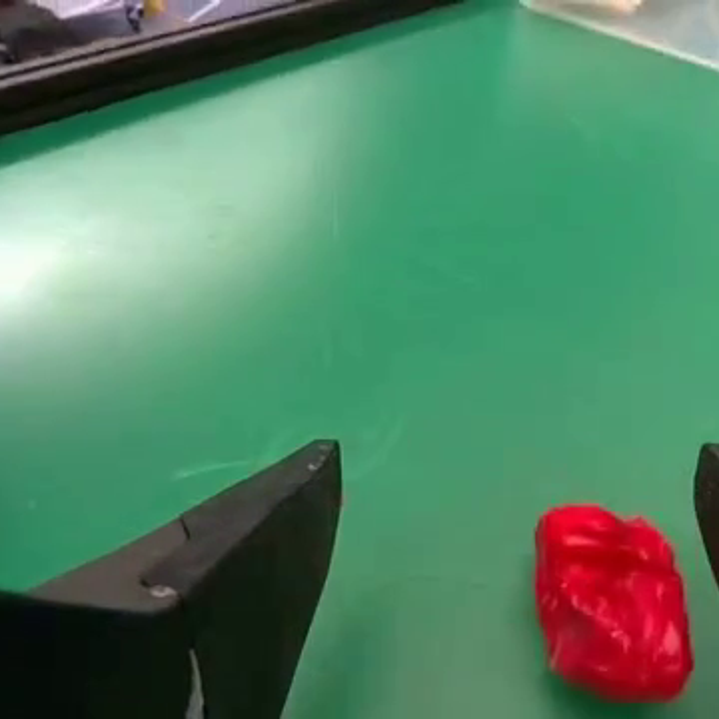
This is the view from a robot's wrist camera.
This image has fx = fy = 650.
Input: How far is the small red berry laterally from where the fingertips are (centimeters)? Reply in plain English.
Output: Roughly 1.8 cm to the right for the small red berry.
